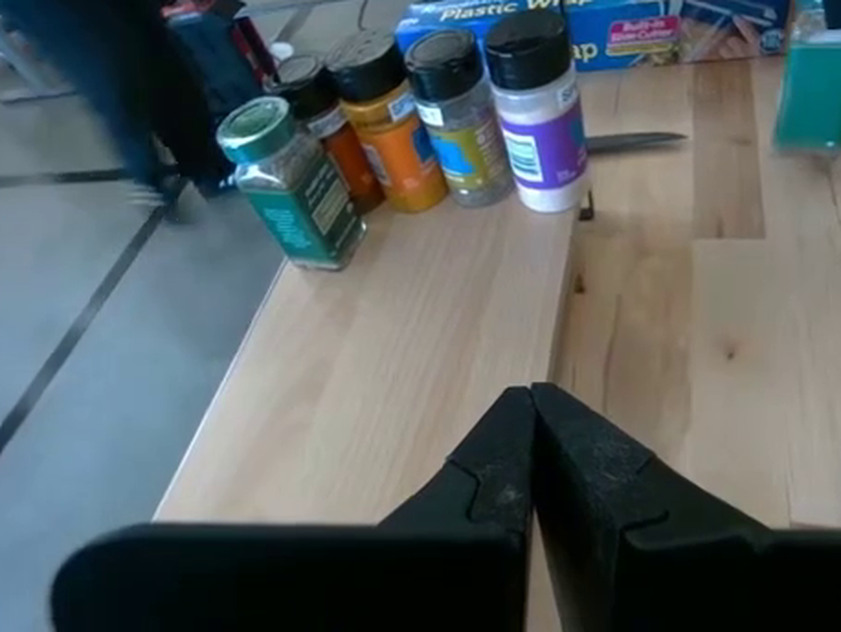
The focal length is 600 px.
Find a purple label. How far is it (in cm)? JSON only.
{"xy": [548, 146], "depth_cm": 33.4}
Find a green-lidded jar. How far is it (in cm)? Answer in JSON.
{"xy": [291, 182], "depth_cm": 34.0}
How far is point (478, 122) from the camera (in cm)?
34.8
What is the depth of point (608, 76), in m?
0.523
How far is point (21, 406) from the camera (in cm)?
163.7
